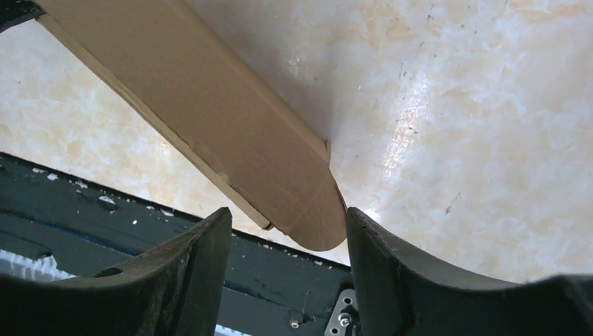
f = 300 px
Q: Please estimate how far the box @ [210, 105] lies from point [93, 157].
A: 21 mm
B: 100 mm
C: 218 mm
D: 46 mm
A: C
Q: Tell me the depth offset from the box @ [210, 105] to point [531, 141].
A: 91 mm
B: 171 mm
A: A
Q: How far does the camera sit from point [93, 157]?
A: 90 mm
B: 198 mm
C: 294 mm
D: 133 mm
A: C
